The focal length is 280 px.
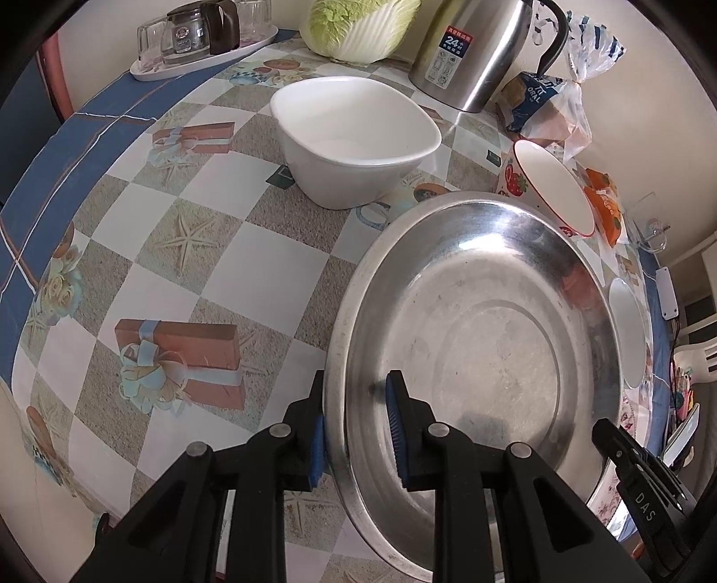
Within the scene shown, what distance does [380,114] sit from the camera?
18.7cm

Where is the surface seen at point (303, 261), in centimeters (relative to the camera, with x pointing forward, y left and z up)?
(17.8, 3.6, 3.1)

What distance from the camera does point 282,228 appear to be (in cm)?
18.2

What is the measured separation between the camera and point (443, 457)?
6.9cm

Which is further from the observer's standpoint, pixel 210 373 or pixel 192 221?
pixel 192 221

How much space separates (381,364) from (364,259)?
2.31 inches

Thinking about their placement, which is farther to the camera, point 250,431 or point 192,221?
point 192,221

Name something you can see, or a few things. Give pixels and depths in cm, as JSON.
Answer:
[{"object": "strawberry-print bowl", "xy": [556, 189], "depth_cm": 22.6}, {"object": "wide steel basin", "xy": [471, 314], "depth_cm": 16.7}, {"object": "white bowl", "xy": [353, 134], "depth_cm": 21.8}]

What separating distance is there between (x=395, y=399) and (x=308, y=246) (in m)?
0.121

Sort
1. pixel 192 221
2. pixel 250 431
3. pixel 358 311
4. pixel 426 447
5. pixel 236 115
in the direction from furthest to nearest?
1. pixel 236 115
2. pixel 192 221
3. pixel 250 431
4. pixel 358 311
5. pixel 426 447

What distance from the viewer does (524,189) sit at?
18.2 centimetres

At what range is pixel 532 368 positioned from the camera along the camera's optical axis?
0.166m

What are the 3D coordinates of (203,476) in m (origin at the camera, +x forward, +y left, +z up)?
(0.055, 0.041, -0.045)

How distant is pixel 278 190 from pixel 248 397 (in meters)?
0.149

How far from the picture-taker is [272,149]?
0.667ft

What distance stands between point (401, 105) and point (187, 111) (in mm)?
231

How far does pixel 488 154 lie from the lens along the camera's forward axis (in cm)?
27.2

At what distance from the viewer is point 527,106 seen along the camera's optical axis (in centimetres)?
24.7
